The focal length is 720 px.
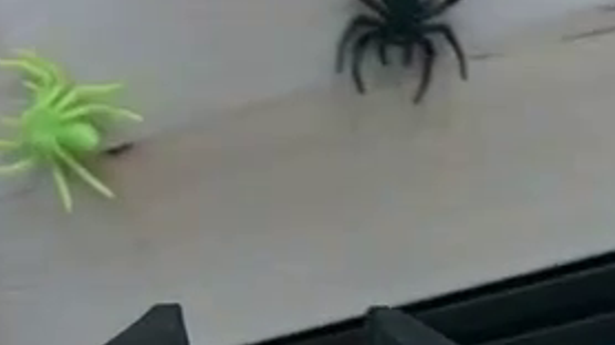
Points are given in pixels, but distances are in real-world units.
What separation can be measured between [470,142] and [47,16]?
0.299 feet

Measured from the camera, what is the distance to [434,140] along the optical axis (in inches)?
6.10

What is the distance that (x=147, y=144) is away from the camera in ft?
0.496

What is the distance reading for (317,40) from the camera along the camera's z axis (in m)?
0.148

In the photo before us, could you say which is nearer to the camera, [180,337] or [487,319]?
[180,337]

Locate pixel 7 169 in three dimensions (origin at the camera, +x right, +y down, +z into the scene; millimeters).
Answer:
(-66, -1, 151)

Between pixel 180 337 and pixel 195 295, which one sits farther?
pixel 195 295

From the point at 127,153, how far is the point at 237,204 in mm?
26

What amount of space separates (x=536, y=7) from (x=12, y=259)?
0.123 meters

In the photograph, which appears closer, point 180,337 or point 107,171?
point 180,337

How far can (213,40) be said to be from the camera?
0.147 m

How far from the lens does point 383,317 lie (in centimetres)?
10.1

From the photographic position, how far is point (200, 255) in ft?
0.519

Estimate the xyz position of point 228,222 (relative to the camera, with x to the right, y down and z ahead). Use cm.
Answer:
(-1.8, 1.1, 15.7)

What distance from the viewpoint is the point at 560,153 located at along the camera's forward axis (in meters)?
0.157

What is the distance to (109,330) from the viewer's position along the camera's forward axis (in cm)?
16.2

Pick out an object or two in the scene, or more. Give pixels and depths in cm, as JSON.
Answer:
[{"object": "black spider", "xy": [403, 3], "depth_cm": 14.8}, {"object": "yellow-green spider", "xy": [54, 131], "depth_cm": 14.9}]
